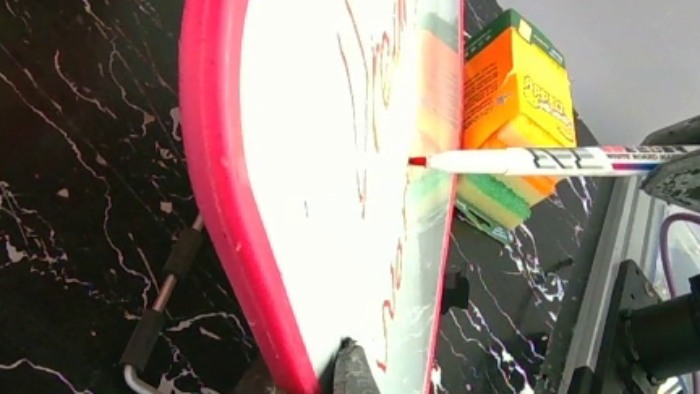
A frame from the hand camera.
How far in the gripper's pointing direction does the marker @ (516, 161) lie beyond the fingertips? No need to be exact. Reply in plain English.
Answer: Along where the gripper points, the separation between its tips and the marker @ (516, 161) is 10 centimetres.
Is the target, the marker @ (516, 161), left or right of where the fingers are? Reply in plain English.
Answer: Aligning the TCP with the marker @ (516, 161) requires a shift to the right.
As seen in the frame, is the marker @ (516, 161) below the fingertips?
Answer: No.
